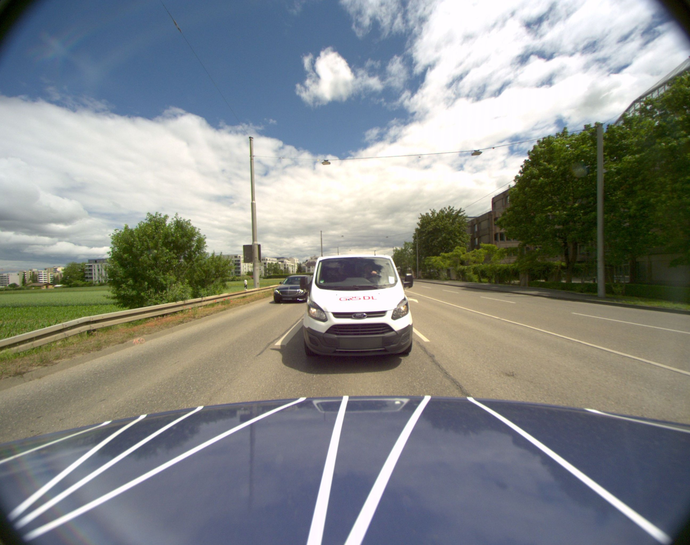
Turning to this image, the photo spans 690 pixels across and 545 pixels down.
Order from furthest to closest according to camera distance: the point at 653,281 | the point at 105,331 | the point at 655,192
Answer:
the point at 653,281
the point at 655,192
the point at 105,331

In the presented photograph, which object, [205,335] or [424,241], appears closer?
[205,335]

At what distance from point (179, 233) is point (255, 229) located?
7.89 meters

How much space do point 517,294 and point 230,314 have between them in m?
17.4

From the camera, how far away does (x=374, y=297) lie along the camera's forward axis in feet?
13.9

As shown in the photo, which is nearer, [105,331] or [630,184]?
[105,331]

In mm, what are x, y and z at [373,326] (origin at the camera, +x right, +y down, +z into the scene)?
(426, 802, 3815)

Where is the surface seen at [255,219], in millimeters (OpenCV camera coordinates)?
(-6021, -3694, 16087)

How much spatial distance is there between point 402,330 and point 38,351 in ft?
22.1

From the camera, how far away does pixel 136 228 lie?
737 cm

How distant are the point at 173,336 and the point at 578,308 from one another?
15184 mm

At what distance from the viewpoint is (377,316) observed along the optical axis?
3882 mm

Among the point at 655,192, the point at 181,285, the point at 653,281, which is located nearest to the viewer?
the point at 181,285

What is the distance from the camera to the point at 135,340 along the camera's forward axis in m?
5.74

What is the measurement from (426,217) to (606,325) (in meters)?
44.2

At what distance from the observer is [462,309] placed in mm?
10703

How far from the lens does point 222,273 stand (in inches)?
454

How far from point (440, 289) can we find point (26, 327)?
2847 cm

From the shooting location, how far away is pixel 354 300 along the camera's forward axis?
4074 mm

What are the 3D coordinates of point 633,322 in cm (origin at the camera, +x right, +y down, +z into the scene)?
(912, 149, 770)

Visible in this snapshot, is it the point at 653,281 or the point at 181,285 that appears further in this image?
the point at 653,281

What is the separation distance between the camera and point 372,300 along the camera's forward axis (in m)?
4.24

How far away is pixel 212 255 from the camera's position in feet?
35.2
